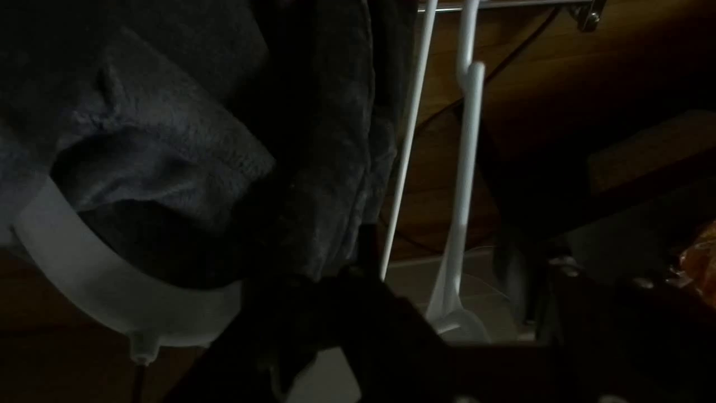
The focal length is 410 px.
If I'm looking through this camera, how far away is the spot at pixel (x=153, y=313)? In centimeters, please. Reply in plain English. That's 16.1 centimetres.
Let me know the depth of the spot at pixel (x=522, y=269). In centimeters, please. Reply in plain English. Roughly 13.8 centimetres.
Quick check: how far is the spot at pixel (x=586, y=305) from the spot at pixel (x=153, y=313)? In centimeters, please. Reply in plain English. Around 15.0 centimetres, point to point.
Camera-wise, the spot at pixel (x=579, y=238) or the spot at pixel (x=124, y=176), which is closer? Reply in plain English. the spot at pixel (x=124, y=176)
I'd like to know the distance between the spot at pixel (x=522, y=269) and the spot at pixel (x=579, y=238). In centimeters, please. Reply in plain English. Approximately 62.2 centimetres.
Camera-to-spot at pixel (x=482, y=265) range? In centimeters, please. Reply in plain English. Its depth is about 135.1 centimetres.
